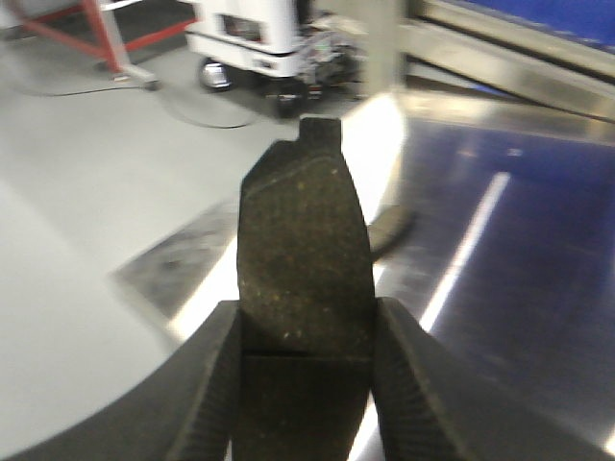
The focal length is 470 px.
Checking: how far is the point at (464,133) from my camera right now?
61 centimetres
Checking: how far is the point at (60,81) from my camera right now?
286 centimetres
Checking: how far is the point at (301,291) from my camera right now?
11 centimetres
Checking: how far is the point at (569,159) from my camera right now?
54 centimetres
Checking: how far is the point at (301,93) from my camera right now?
226 centimetres
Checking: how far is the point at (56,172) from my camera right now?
209 centimetres
